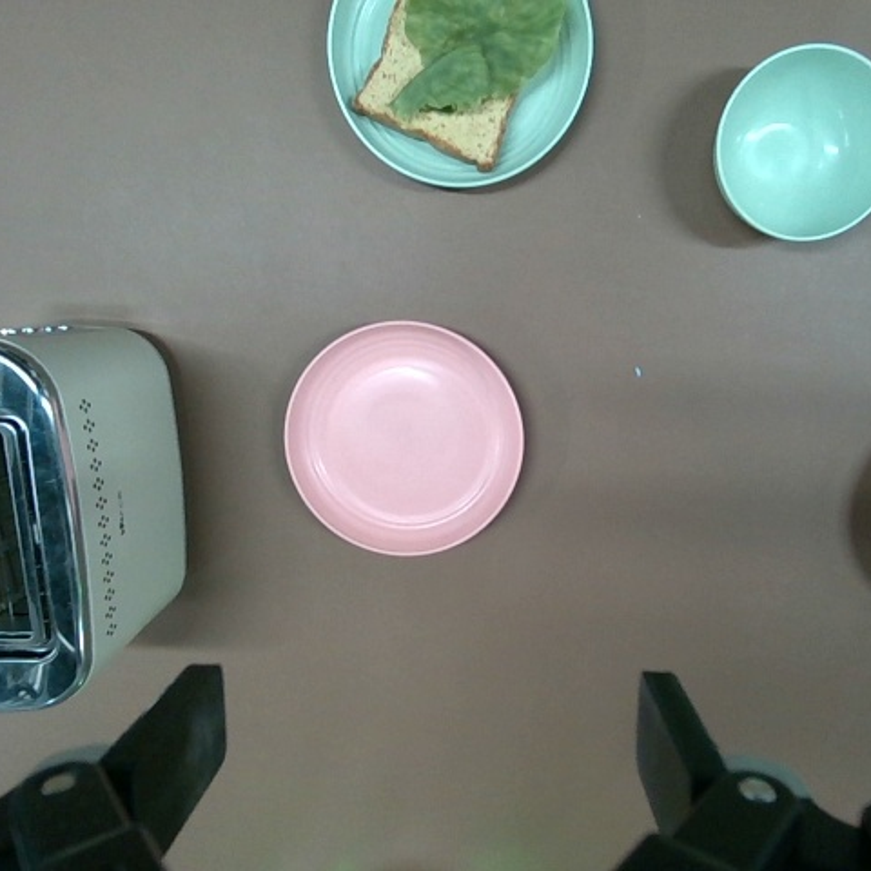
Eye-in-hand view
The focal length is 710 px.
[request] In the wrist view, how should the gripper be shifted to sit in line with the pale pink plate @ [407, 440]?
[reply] left 5.0 cm, up 2.6 cm
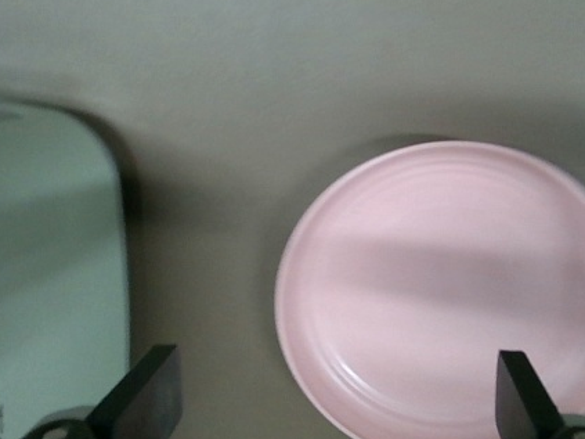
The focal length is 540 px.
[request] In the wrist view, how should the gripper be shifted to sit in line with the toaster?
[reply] left 14.2 cm, up 1.3 cm
